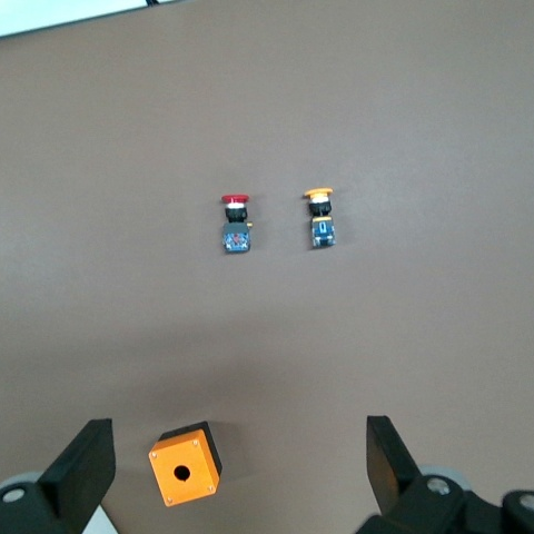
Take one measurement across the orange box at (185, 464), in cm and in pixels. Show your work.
Actual span ~ 8.9 cm
Opposite edges: (154, 475), (218, 454)
Span in pixels = sqrt((218 - 154)**2 + (475 - 454)**2) = 67 px
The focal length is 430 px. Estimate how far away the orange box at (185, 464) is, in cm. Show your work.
Distance from the camera = focal length * actual span / span in pixels = 430 * 8.9 / 67 = 57.1 cm
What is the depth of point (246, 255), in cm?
61.6
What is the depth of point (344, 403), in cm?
61.7
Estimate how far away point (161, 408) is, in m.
0.631
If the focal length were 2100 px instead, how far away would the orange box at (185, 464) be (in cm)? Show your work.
Distance from the camera = focal length * actual span / span in pixels = 2100 * 8.9 / 67 = 279.0 cm
